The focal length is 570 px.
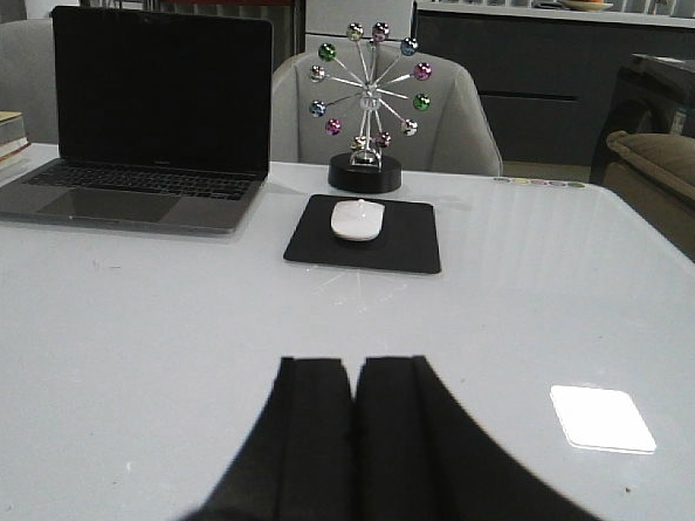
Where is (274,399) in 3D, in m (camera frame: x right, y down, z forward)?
(-0.013, 0.024, 0.102)

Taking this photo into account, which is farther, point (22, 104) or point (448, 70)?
point (22, 104)

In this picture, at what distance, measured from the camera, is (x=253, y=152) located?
0.806 metres

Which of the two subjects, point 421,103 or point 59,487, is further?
point 421,103

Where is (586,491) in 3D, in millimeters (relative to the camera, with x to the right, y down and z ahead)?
(139, 134, 343)

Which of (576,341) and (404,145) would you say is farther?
(404,145)

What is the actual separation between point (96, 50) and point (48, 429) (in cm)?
58.8

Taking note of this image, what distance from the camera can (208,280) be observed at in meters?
0.543

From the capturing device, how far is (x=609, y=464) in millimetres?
363

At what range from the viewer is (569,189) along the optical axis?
85.6cm

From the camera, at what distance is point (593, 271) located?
0.610 metres

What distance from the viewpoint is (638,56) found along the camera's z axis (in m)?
2.012

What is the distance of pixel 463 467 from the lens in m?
0.082

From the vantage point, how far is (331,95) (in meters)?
1.020

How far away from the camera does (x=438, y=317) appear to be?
1.663ft

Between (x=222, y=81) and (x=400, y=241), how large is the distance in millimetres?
346

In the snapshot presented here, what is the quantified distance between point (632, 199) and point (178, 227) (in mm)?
1269

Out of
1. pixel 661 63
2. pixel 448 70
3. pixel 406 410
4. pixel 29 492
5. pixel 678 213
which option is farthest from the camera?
pixel 661 63

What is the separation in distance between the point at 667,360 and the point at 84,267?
0.519m

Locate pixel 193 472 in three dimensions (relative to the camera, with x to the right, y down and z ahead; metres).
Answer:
(-0.089, 0.122, 0.339)

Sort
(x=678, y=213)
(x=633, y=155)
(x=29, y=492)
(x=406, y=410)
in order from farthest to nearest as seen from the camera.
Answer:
(x=633, y=155), (x=678, y=213), (x=29, y=492), (x=406, y=410)

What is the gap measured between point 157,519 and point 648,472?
11.34 inches

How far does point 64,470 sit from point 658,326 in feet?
1.564
